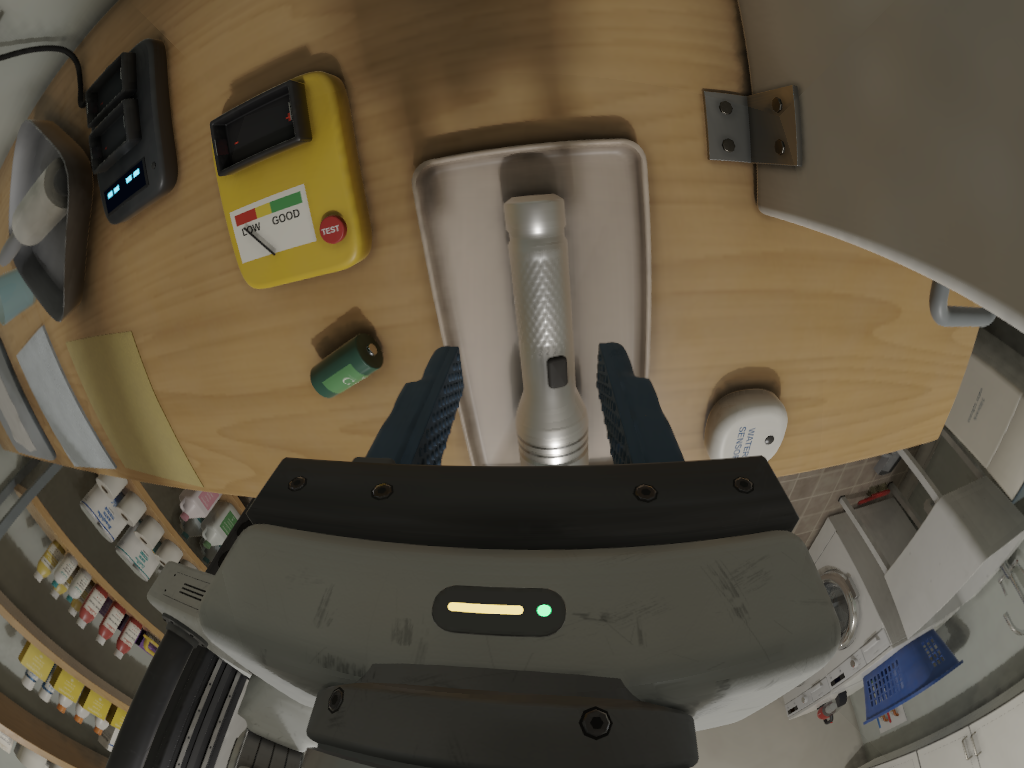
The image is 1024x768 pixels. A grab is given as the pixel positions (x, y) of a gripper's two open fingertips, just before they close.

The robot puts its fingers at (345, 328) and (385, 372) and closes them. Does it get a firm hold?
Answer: Yes

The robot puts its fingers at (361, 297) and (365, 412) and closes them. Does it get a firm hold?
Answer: Yes

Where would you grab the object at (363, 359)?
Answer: [[329, 332], [371, 386]]

